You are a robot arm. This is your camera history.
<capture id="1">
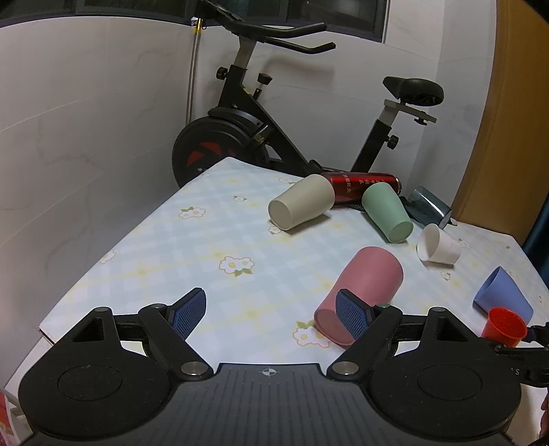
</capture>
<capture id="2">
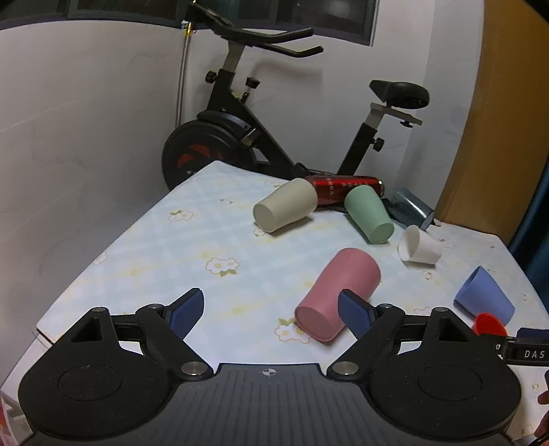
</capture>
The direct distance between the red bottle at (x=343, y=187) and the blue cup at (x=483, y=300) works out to 32.6 cm.
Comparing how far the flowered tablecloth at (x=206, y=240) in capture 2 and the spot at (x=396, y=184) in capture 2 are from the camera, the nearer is the flowered tablecloth at (x=206, y=240) in capture 2.
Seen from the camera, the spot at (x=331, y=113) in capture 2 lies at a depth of 101.6 cm.
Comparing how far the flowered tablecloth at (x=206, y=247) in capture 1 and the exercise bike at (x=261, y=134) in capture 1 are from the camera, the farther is the exercise bike.
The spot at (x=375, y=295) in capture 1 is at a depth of 23.3 cm.
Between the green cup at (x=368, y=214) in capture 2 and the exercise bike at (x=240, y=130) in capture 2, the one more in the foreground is the green cup.
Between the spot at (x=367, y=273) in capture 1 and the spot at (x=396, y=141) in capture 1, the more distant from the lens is the spot at (x=396, y=141) in capture 1.
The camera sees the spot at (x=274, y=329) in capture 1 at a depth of 25.0 cm.
